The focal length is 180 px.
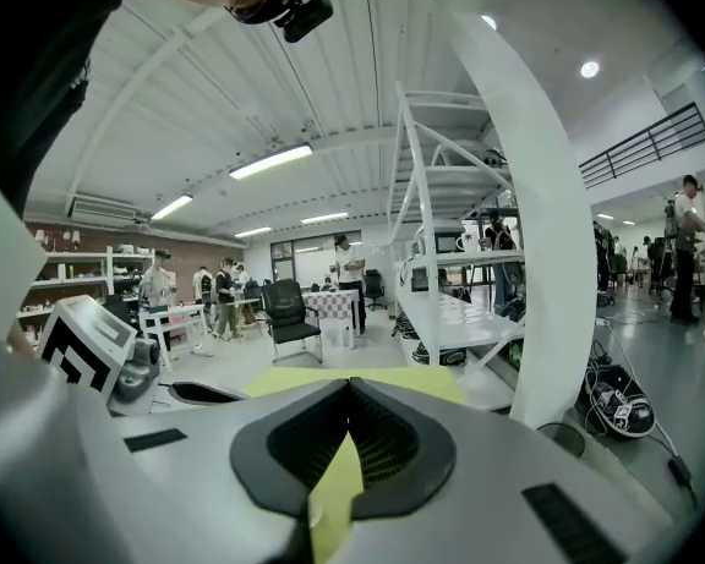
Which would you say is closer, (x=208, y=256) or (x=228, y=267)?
(x=228, y=267)

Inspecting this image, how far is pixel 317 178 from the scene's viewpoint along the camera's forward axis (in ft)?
10.238

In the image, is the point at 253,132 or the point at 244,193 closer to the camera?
the point at 253,132

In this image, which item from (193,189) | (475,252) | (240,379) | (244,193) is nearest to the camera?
(475,252)

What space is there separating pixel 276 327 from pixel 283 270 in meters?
3.060

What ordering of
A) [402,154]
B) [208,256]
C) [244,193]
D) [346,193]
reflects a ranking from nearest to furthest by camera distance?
[402,154] < [244,193] < [346,193] < [208,256]

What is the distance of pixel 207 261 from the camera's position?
14.864ft

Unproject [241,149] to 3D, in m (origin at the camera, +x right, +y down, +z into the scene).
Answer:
(-1.500, -1.816, 1.991)

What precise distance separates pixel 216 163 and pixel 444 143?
3024 mm

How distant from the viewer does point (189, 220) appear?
3.687 m

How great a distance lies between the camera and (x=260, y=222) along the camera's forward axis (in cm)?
439.2

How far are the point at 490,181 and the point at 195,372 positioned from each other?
10.764 feet

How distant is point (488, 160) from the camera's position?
0.738 m

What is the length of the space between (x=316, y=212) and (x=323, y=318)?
9.761 ft

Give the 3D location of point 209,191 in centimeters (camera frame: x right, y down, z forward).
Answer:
(-243.0, -156.9, 251.9)

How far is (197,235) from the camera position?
421.6cm

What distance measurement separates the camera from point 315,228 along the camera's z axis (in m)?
4.626

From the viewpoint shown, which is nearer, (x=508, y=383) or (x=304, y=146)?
(x=508, y=383)

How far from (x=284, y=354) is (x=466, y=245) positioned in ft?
7.777

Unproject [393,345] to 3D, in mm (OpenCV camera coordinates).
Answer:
(540, 835, 2314)

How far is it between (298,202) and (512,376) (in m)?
4.625

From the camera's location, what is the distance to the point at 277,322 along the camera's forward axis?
6.471ft

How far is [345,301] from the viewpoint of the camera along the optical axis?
2.294 m
